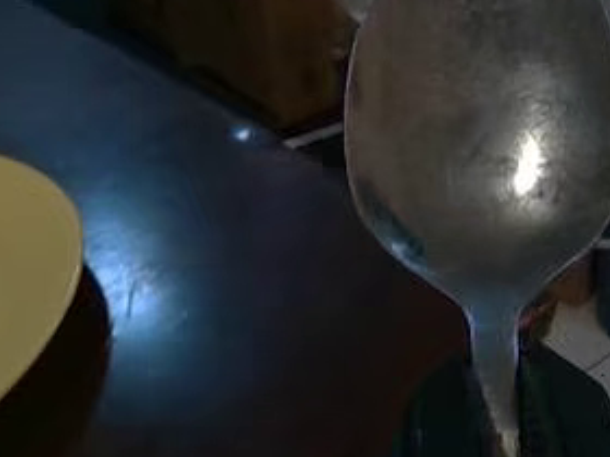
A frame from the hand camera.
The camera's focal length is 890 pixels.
range to the spoon near (489,107) = 0.12 m
the spot at pixel (184,129) depth value = 0.41 m
camera depth of the spot at pixel (537,416) = 0.09 m
the spot at pixel (75,127) to the spot at pixel (595,227) depth separation = 0.31 m
real distance the spot at pixel (184,129) to the spot at pixel (493,5) = 0.30 m
